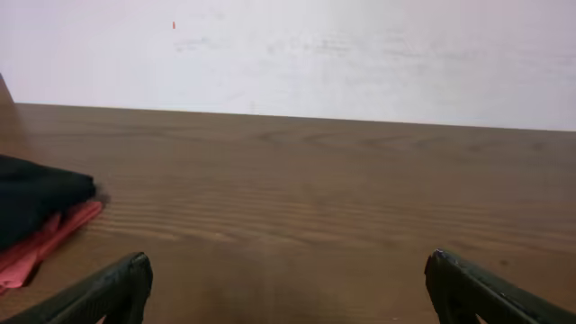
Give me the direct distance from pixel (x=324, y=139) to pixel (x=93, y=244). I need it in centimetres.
Approximately 38.0 centimetres.

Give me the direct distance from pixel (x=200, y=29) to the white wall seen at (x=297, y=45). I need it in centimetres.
Approximately 18.2 centimetres.

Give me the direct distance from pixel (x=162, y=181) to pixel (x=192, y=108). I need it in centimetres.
Approximately 25.4 centimetres.

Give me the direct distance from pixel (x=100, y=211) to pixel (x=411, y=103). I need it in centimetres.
Approximately 56.9 centimetres.

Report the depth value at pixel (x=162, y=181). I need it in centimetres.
That's 40.4 centimetres.

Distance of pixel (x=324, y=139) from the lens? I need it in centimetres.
The camera is 53.8 centimetres from pixel (x=324, y=139).

